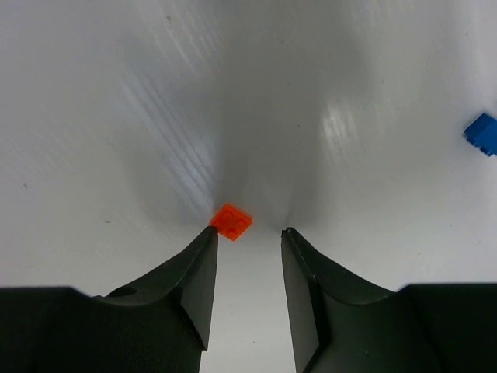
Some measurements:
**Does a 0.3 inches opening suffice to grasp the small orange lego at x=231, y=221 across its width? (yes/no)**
No

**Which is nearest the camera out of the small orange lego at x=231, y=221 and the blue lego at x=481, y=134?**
That would be the blue lego.

